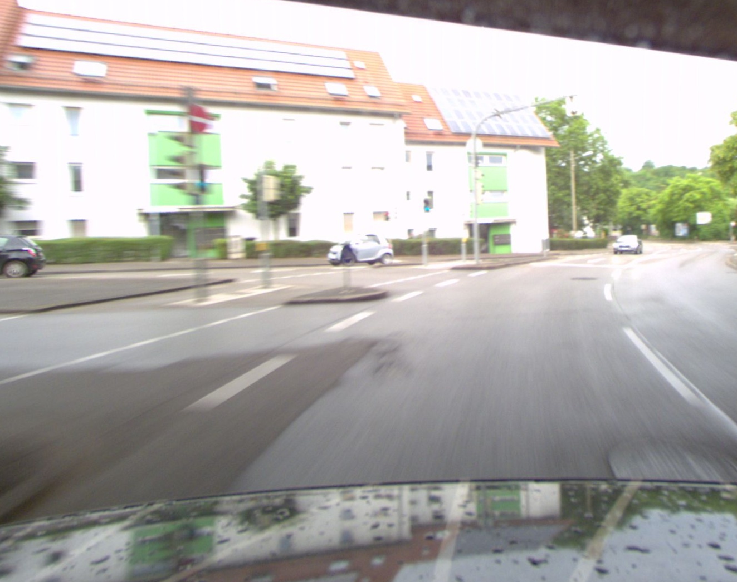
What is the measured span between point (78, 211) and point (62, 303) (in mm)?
17775

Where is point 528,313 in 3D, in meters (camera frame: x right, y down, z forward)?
(3.01, 0.43, 9.10)

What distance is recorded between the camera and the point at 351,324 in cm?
877

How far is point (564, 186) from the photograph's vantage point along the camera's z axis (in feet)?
168

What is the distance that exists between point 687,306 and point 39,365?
10.3 metres

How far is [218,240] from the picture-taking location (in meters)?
27.0

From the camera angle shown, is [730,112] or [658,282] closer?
[658,282]

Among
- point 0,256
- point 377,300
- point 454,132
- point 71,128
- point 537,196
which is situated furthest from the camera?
point 537,196

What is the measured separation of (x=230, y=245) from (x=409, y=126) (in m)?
15.6

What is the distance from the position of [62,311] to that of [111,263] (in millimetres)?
15590

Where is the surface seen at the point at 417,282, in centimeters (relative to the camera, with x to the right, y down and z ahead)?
(155, -25, 1485)

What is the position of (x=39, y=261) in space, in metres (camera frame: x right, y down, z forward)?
(-10.51, -1.14, 19.23)

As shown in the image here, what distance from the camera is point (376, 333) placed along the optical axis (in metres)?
8.01

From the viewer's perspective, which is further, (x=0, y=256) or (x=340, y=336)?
(x=0, y=256)

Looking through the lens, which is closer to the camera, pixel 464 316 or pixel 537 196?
pixel 464 316

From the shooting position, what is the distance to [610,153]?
48251 mm

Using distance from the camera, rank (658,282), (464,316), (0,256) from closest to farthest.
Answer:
1. (464,316)
2. (658,282)
3. (0,256)

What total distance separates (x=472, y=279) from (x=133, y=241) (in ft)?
54.1

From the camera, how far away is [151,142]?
24895mm

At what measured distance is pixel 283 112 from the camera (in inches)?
1151

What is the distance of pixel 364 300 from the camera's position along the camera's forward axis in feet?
35.2

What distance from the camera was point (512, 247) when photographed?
3789cm

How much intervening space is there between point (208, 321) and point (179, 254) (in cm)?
2105
